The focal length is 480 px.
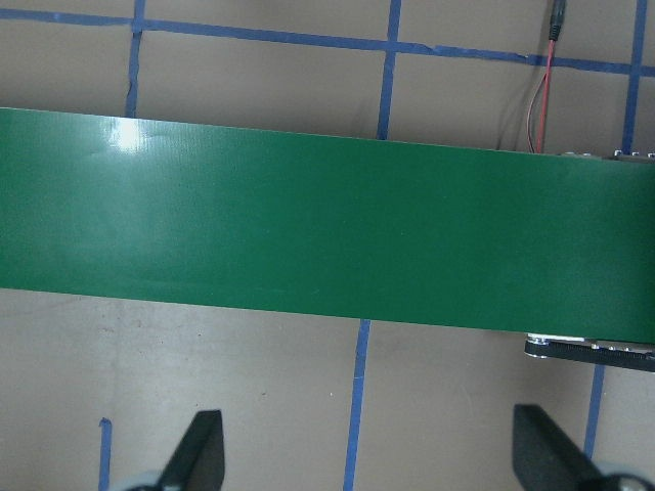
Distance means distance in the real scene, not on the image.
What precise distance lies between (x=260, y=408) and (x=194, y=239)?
0.190 metres

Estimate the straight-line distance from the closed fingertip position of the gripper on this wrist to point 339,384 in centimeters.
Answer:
32.2

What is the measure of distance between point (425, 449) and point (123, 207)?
14.39 inches

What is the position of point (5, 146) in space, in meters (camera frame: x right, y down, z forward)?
(-0.266, -0.081, 0.388)

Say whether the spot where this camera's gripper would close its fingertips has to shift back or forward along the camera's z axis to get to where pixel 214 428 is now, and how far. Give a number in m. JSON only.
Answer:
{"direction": "back", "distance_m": 0.025}

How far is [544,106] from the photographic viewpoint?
0.454m

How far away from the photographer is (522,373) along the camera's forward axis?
0.471 meters

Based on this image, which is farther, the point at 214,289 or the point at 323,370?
the point at 323,370

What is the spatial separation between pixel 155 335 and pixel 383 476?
26.8 cm

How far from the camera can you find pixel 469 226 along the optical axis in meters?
0.389

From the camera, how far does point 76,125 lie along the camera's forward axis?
38.6 cm

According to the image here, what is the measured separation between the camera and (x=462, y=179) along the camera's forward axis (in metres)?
0.385

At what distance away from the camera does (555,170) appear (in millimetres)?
384

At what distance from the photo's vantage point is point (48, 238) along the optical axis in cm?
39.4

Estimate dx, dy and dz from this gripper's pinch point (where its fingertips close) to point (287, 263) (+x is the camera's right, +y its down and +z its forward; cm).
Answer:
(-4.7, -4.3, 23.4)

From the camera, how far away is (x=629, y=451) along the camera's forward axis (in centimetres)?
47.8

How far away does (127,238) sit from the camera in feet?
1.293

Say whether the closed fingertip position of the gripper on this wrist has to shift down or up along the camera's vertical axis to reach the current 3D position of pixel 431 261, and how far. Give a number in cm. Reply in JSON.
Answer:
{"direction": "up", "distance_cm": 4.5}

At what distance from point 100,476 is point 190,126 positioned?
0.363m

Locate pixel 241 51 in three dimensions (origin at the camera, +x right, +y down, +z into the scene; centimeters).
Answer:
(-8.4, -18.3, 45.0)

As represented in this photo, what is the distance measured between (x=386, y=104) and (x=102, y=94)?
10.63 inches

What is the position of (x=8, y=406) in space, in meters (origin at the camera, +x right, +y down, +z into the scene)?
(-0.321, 0.161, 0.473)

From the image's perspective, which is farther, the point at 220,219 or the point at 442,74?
the point at 442,74

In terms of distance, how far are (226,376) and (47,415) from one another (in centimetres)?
18.5

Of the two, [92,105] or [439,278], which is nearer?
[439,278]
